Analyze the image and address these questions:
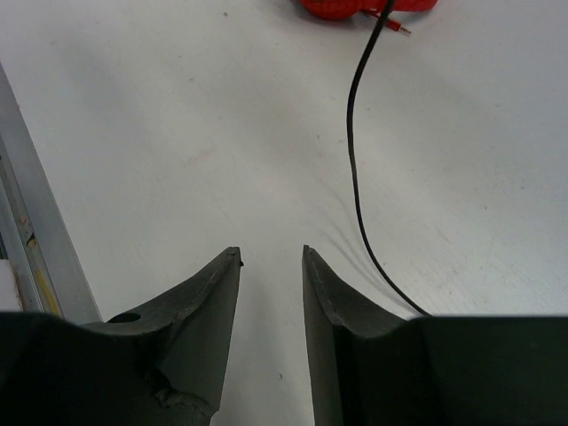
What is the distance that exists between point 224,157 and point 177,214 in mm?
58

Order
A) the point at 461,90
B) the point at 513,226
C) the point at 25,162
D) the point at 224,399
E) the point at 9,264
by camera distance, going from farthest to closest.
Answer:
the point at 461,90 > the point at 25,162 > the point at 513,226 > the point at 9,264 > the point at 224,399

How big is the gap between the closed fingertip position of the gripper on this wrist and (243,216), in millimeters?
91

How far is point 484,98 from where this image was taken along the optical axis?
0.31 meters

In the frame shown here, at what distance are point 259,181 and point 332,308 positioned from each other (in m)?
0.18

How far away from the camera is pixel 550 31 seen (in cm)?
36.7

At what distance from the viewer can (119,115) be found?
0.914 ft

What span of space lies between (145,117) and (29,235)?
0.12 metres

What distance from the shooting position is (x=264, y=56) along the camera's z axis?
32.5 centimetres

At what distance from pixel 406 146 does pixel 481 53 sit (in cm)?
16.2

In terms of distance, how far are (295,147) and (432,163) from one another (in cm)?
10.6

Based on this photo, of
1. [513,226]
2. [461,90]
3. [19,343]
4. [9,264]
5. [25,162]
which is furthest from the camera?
[461,90]

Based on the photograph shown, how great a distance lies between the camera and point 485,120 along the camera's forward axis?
11.61 inches

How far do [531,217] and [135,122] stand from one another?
0.31 m

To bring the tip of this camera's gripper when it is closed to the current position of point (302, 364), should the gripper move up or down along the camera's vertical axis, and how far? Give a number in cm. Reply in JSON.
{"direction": "down", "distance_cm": 6.4}

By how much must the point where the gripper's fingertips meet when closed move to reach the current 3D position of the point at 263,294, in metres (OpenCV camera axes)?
(-0.006, 0.029, 0.061)

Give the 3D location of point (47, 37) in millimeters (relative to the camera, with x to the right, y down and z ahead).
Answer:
(-224, -171, 325)

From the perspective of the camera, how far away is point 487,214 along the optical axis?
0.807ft

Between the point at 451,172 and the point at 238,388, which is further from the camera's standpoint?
the point at 451,172

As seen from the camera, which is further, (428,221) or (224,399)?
(428,221)

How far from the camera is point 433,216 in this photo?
0.24m

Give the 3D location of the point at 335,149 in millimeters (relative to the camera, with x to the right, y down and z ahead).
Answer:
(40, -53, 270)

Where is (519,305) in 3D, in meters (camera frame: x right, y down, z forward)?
(0.146, 0.054, 0.213)

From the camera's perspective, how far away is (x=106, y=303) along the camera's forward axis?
0.20 m

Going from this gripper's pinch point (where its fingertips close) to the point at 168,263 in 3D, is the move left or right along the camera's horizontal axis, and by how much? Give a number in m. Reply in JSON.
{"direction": "left", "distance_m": 0.066}

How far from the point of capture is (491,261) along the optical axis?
22.8cm

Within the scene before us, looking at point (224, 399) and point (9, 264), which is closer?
point (224, 399)
